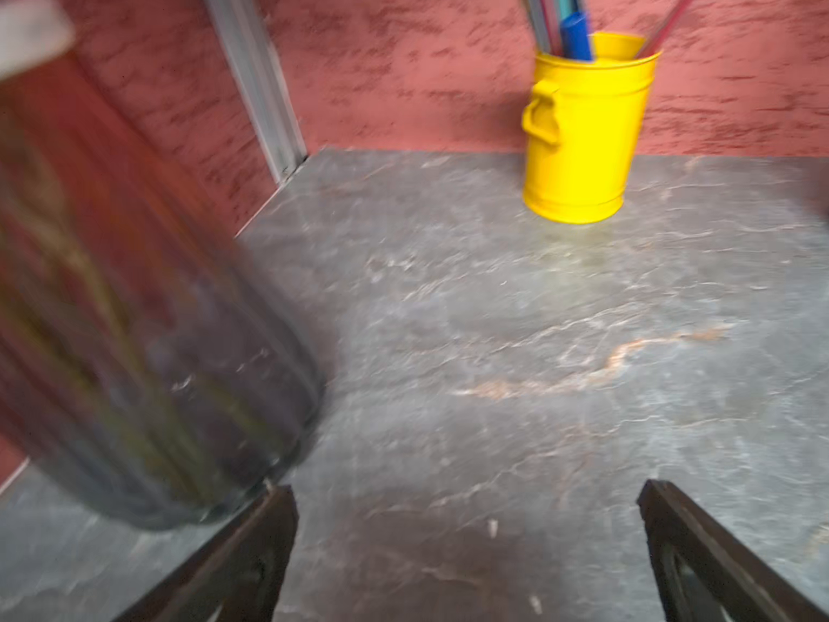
What move in the plane perpendicular to the gripper's axis makes the tool tip face the sunflower vase @ 122,338 head-on? A rough figure will do. Answer: Jog 11 centimeters left and 3 centimeters up.
How far does the TCP still need to travel forward to reach the level of the sunflower vase @ 122,338? A rough figure will do. Answer: Approximately 3 centimeters.
